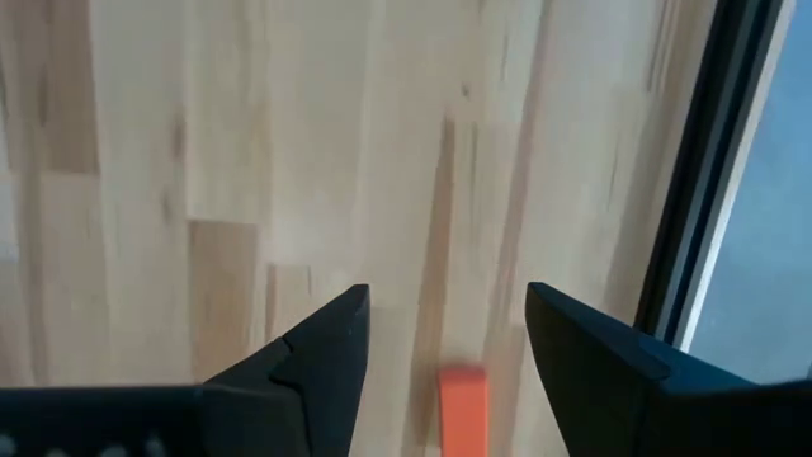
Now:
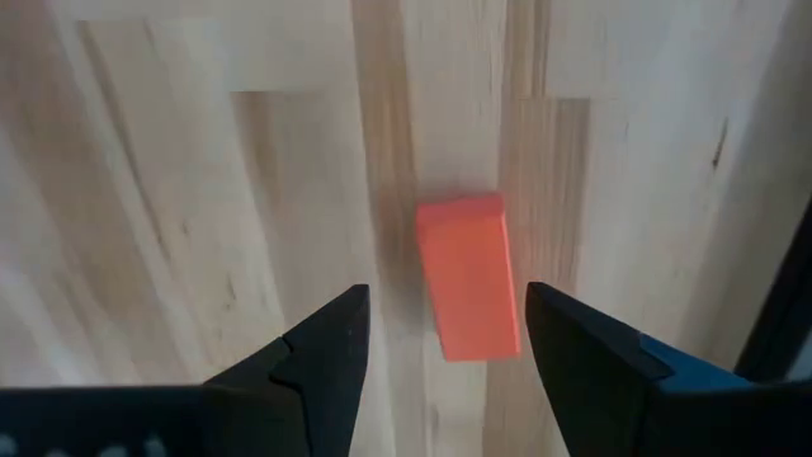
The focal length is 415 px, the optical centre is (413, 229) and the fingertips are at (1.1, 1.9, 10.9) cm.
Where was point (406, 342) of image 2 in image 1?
[414, 451]
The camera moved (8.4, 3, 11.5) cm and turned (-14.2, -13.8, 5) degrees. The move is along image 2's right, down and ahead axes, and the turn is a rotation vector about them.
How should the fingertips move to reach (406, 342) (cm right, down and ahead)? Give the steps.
Same point in image 1: (414, 451)
Lens distortion: small
With the camera's turn undone = (414, 451) rotated by (14.2, 13.8, -5) degrees = (526, 332)
Parallax in x = 526 - 406 = 120 px
Pixels from centre = 526 - 413 = 113 px
Depth = (focal length * move right - pixels from centre * move ahead) / parallax = (415 * 8.4 - 113 * 11.5) / 120 = (3486 - 1299.5) / 120 = 2186.5 / 120 = 18.2 cm
Right of the camera = (x - centre x) * depth / focal length = (406 - 413) * 18.2 / 415 = -0.3 cm
Down from the camera = (y - centre y) * depth / focal length = (342 - 229) * 18.2 / 415 = 5.0 cm
Offset = (right, down, depth) - fingertips = (-0.3, 5.0, 18.2) - (1.1, 1.9, 10.9) = (-1.4, 3.1, 7.3) cm
Would the fingertips close on that exact spot? no
